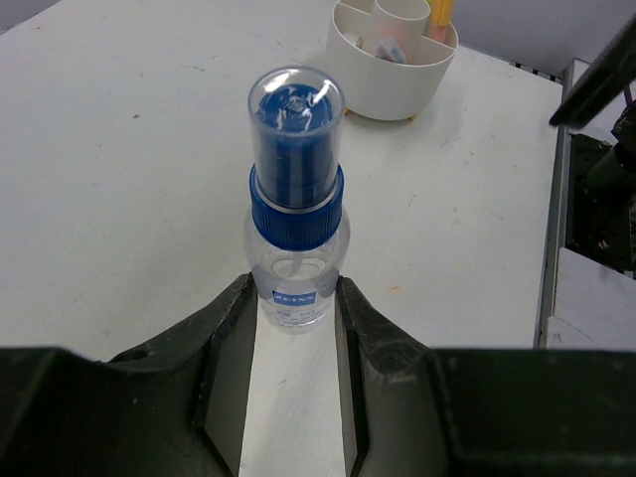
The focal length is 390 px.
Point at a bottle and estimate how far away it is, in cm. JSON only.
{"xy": [296, 221], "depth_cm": 8.7}
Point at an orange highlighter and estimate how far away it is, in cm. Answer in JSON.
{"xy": [435, 22], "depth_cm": 44.4}
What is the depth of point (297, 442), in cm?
29.8
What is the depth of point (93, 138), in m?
0.42
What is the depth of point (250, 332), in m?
0.14
